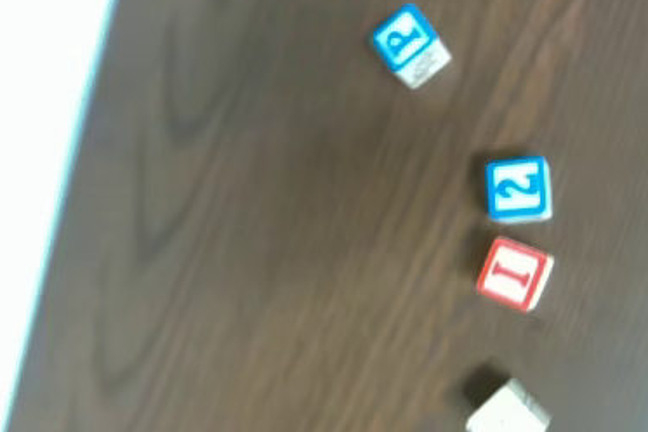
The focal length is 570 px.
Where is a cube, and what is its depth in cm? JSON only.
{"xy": [506, 424], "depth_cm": 29.2}
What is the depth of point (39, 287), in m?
0.469
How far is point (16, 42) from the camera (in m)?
0.397
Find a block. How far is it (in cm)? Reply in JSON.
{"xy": [410, 47], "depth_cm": 31.4}
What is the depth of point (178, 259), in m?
0.412
